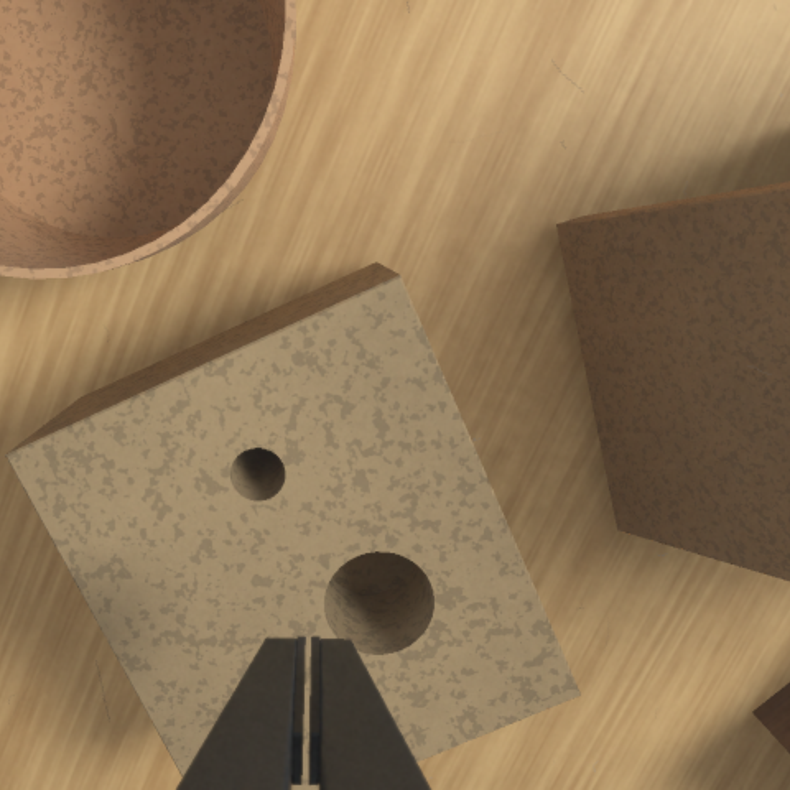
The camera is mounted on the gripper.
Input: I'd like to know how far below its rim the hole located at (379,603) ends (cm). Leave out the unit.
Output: 3.2
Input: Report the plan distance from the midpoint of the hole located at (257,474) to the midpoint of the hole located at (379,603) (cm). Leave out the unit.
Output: 4.0
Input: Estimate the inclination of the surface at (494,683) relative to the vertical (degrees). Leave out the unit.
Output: 90
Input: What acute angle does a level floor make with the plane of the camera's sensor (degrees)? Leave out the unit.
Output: 13
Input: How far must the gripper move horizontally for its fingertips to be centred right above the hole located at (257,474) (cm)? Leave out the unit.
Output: 1.8
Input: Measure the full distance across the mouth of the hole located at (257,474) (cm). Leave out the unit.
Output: 1.2
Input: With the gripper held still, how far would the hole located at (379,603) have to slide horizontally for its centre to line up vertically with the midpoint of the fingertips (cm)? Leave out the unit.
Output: 2.2
